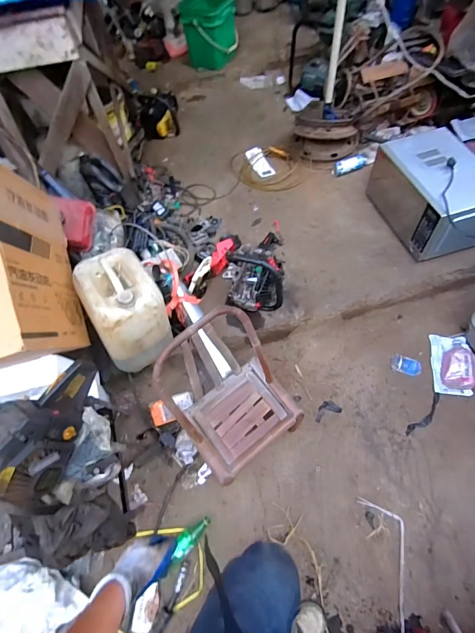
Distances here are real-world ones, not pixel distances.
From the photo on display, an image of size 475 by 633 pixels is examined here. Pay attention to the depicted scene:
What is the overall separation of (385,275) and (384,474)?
0.790 meters

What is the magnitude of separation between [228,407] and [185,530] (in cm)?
44.7

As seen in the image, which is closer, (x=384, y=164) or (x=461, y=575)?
(x=461, y=575)

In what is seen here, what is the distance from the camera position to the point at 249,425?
3.994 feet

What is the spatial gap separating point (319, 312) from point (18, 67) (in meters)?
1.409

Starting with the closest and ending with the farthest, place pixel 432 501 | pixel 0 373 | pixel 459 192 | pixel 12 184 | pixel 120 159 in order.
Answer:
1. pixel 12 184
2. pixel 0 373
3. pixel 432 501
4. pixel 459 192
5. pixel 120 159

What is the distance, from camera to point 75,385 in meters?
1.040

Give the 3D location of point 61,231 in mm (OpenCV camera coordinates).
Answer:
(-588, -285, 1198)

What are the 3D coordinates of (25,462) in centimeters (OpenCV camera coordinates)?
(-52.3, 36.1, 88.4)

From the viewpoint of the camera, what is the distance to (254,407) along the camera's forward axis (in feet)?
4.088

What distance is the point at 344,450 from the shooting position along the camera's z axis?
52.95 inches

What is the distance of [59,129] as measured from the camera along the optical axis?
1.475 meters

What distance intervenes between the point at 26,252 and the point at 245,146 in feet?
4.874

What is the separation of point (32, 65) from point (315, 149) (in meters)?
1.345

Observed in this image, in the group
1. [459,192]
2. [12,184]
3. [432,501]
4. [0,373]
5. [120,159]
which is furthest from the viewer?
[120,159]

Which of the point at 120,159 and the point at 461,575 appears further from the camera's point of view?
the point at 120,159

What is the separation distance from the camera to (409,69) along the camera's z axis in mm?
1822

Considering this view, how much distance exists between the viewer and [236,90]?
2385mm

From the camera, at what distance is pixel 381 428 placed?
1379 millimetres

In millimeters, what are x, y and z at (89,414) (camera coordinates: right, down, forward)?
(-430, 284, 1041)

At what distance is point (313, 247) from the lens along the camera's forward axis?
65.23 inches

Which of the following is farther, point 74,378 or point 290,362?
point 290,362

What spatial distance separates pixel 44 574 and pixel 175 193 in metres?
1.665
